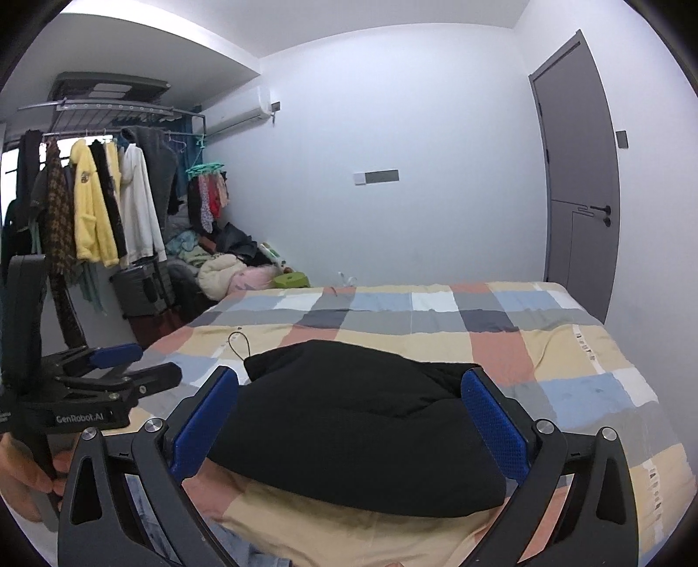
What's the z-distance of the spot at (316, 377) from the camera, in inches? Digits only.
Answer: 15.6
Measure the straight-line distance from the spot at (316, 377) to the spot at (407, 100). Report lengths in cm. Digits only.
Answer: 205.5
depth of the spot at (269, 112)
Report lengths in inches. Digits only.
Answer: 71.9
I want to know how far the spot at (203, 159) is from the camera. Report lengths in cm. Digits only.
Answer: 213.1
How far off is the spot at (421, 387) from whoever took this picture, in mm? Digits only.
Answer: 390
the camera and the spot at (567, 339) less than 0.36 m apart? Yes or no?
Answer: No
